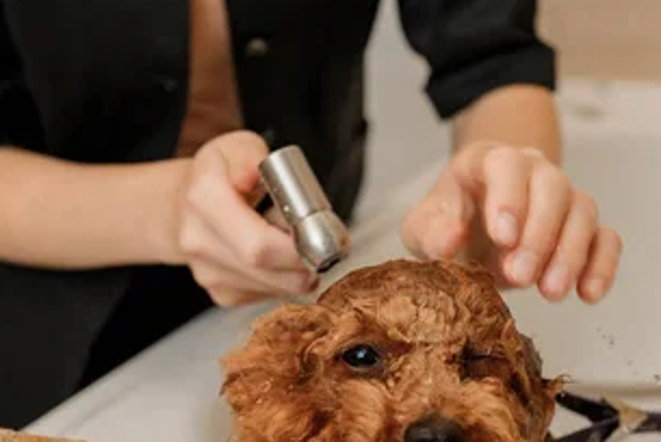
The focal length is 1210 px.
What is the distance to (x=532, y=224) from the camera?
53cm

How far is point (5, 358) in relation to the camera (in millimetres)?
856

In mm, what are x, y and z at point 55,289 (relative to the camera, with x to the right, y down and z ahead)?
(-190, 47, 833)

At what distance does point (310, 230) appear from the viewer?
1.65 feet

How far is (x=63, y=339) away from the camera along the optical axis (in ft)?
2.72

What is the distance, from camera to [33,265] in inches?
32.5

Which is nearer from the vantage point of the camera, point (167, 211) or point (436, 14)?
point (167, 211)

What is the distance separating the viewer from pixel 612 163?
1173 millimetres

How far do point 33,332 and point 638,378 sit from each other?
0.41 m

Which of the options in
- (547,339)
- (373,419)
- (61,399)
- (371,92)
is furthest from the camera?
(371,92)

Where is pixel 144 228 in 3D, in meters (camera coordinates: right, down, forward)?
(-0.11, 0.00, 0.69)

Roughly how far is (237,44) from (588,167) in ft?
1.40

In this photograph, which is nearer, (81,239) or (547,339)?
(547,339)

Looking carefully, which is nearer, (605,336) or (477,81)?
(605,336)

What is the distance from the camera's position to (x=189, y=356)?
0.70 meters

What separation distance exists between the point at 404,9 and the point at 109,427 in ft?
1.30

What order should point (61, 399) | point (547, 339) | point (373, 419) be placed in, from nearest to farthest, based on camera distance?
1. point (373, 419)
2. point (547, 339)
3. point (61, 399)

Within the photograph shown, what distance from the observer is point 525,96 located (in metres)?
0.82

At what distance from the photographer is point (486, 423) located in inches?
16.9

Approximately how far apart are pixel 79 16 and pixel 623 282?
370 millimetres

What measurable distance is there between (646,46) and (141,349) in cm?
94

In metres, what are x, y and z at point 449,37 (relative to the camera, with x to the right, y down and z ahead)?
(0.08, -0.13, 0.85)

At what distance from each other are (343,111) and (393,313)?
432 mm
